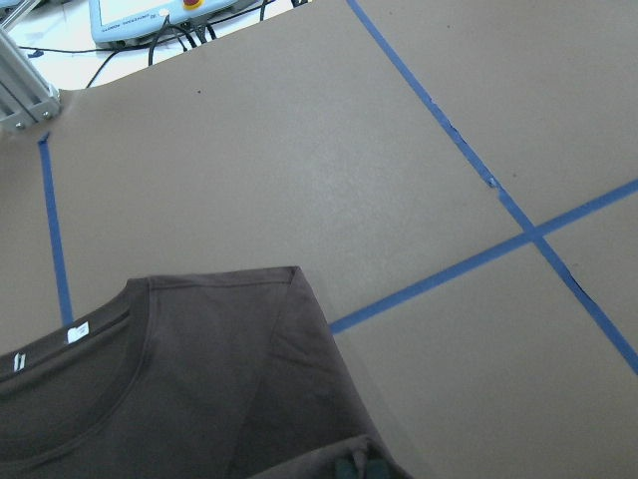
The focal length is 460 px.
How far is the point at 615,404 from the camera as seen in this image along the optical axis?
31.8 centimetres

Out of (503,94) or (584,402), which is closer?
(584,402)

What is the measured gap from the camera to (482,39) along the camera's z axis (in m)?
0.51

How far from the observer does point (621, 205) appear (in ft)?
1.28

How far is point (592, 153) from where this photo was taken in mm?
418

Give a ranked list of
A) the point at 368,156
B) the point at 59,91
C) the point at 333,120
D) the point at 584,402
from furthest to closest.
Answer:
the point at 59,91 → the point at 333,120 → the point at 368,156 → the point at 584,402

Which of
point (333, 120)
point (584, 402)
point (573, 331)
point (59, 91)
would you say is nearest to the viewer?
point (584, 402)

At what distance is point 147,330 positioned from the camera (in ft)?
1.29

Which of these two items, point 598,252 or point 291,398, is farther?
point 598,252

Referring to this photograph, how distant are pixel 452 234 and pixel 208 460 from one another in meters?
0.26

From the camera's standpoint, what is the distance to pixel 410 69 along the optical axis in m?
0.50

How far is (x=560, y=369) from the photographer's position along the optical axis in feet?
1.09

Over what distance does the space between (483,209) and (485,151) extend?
65mm

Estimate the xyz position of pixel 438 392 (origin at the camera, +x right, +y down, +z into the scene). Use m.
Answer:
(0.086, 0.113, 0.337)

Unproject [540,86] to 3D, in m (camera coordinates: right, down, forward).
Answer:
(0.223, -0.153, 0.465)

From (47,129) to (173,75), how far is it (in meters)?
0.16

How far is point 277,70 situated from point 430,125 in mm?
191

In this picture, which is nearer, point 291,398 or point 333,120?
point 291,398

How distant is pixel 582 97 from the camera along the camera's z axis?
451mm

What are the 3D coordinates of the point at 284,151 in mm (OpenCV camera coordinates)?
(-36, -88, 470)

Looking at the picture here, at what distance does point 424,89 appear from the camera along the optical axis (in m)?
0.48

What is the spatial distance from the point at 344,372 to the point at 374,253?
10.5 cm

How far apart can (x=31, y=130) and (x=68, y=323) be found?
0.26 m
